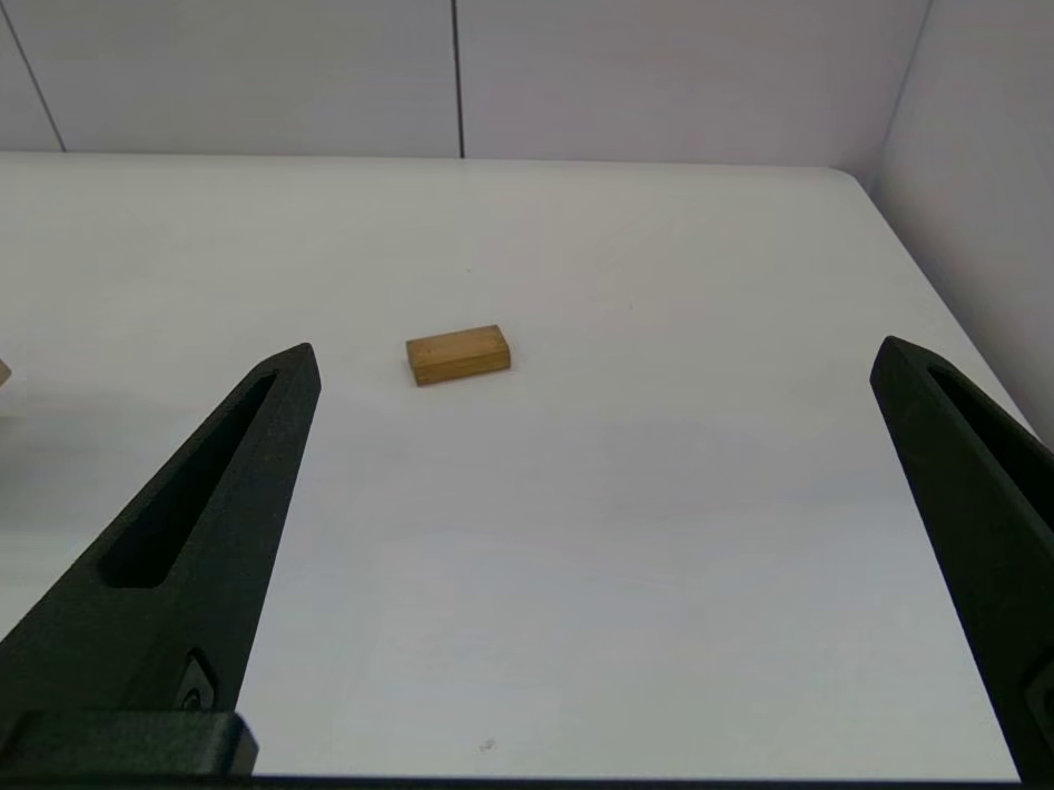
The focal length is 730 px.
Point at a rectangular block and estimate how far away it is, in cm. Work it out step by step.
Location: (459, 354)
Endpoints: (411, 363), (507, 345)
Apparent span = √((507 - 411)² + (363 - 345)²) = 98 px
Actual span ≈ 6.1 cm
Depth = focal length × actual span / apparent span = 730 × 6.1 / 98 = 45.4 cm
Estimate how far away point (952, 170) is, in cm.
54.3
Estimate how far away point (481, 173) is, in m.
0.671
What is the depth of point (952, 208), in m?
0.543
